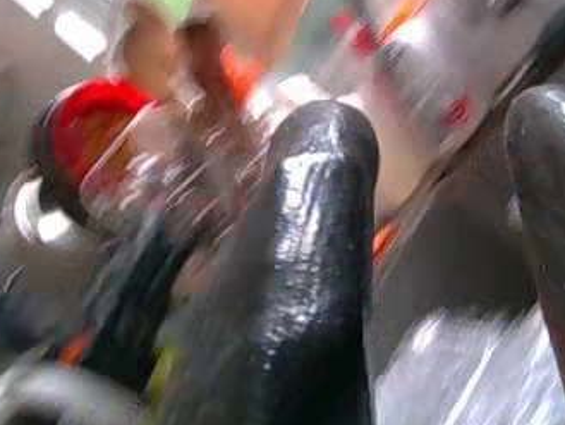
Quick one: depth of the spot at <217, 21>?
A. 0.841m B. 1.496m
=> A.
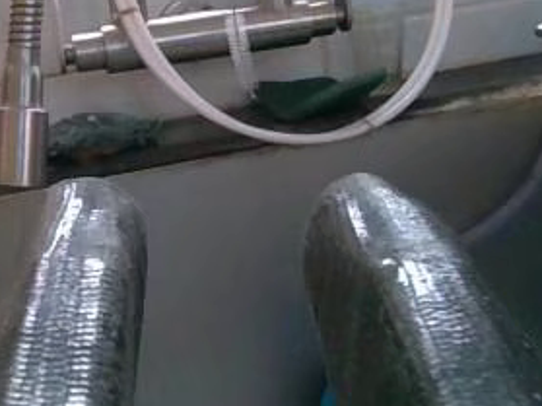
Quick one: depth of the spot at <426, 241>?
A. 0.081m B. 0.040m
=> A.
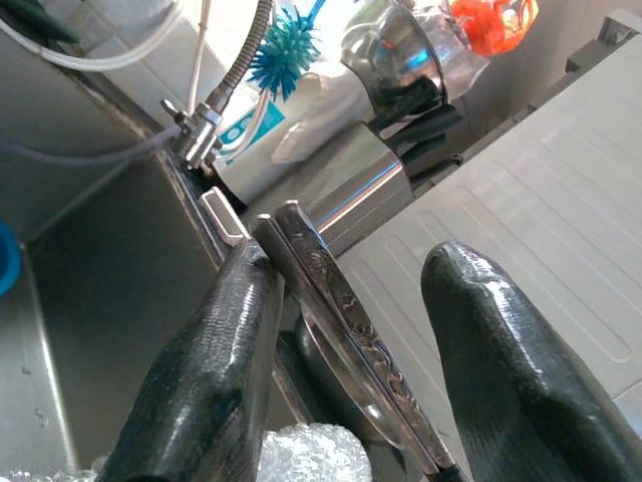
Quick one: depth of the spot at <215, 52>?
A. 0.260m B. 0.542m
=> B.
